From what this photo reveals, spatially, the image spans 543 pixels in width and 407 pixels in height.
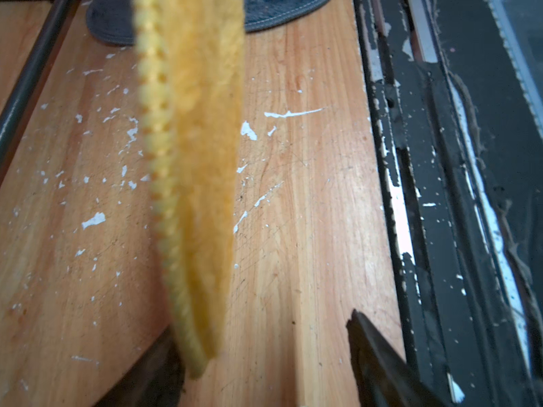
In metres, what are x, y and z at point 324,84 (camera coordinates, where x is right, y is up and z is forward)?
(0.047, 0.101, 0.205)

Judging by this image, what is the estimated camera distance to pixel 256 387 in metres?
0.146

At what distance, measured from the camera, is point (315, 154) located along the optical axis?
0.616ft

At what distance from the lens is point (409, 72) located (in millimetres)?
207

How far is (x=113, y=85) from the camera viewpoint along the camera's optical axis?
218mm

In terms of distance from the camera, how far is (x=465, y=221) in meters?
0.171

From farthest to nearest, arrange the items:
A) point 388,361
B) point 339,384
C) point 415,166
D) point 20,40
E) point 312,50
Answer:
point 20,40 > point 312,50 > point 415,166 > point 339,384 > point 388,361

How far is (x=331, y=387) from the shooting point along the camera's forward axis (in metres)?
0.145

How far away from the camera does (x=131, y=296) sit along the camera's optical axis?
0.539 ft

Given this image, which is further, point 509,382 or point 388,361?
point 509,382

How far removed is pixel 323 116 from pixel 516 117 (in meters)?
0.149

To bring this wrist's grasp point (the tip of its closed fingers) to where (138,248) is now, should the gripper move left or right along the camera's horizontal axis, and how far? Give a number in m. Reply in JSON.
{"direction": "left", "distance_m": 0.099}

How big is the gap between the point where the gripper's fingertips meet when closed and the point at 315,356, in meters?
0.075

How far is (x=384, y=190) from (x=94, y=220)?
9.18 inches

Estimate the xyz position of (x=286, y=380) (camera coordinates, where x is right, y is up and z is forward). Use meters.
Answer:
(0.009, -0.103, 0.146)

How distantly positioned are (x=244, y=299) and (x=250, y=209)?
6.1 cm

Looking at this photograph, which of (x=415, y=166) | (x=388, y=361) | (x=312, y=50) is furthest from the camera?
(x=312, y=50)

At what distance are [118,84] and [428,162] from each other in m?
0.290

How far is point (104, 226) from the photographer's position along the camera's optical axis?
180 mm

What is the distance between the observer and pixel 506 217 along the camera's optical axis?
0.555 ft

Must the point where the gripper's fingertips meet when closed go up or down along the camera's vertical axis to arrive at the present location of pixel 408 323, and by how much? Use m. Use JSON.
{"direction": "down", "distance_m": 0.025}

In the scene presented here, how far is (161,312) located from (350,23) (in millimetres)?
291

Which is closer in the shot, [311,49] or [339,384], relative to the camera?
[339,384]

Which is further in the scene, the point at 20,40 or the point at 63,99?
the point at 20,40

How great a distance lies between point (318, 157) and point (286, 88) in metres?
0.070

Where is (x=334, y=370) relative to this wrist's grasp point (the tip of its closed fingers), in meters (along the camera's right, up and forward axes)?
(0.044, -0.049, 0.050)

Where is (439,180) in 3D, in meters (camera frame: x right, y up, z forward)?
(0.127, 0.016, 0.180)
